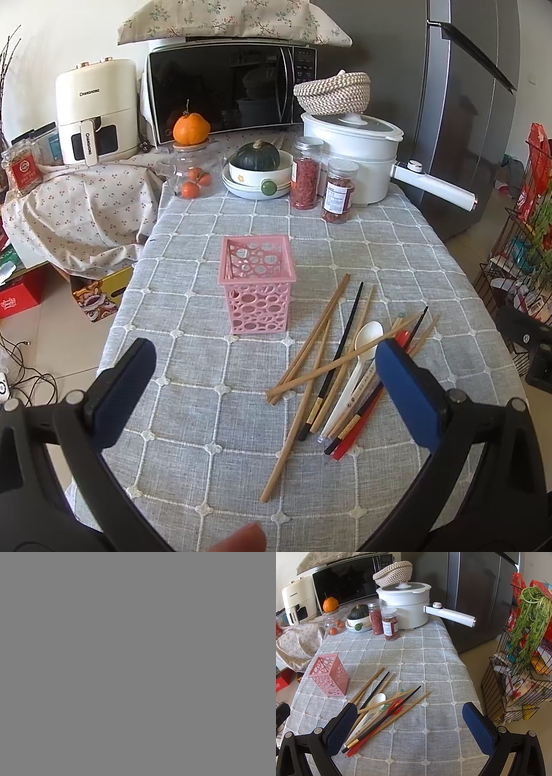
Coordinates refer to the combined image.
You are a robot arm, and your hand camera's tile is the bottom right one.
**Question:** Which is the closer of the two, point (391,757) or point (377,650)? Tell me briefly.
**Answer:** Going with point (391,757).

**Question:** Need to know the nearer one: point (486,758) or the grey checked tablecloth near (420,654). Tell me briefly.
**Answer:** Going with point (486,758).

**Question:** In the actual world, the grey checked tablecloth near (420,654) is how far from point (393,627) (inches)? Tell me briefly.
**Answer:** 5.6in

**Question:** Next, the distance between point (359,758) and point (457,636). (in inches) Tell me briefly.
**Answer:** About 28.9in, straight-line.

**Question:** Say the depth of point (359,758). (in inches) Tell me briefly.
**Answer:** I'd estimate 7.4in.

